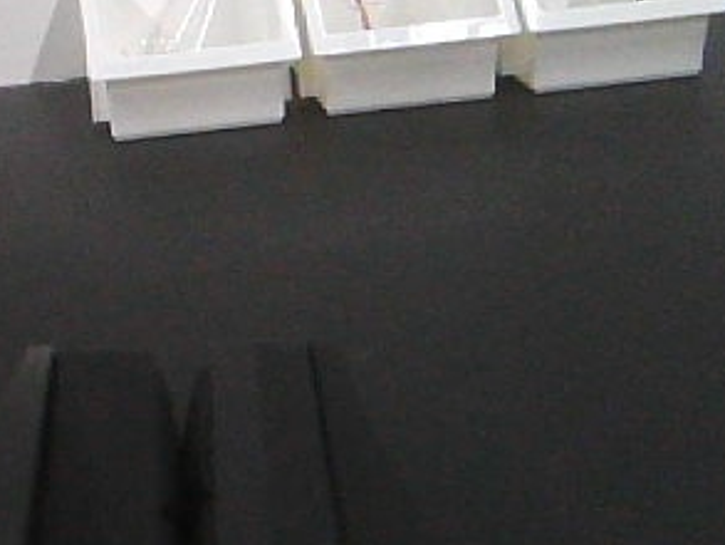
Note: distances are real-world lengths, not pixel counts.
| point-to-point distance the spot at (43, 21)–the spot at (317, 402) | 1000 mm. |
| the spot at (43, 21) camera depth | 1041 mm. |
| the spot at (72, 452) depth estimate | 101 mm. |
